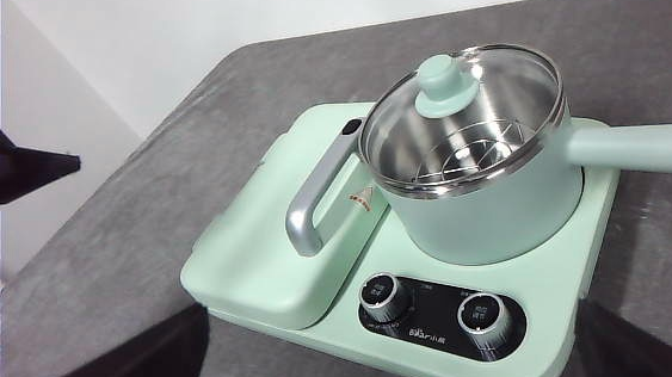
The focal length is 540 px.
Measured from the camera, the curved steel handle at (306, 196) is 44.7 centimetres away.
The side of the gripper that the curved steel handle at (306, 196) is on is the left.
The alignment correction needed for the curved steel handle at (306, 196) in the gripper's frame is 7.1 centimetres left and 9.4 centimetres down.
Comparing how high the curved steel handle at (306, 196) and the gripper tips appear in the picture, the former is higher.
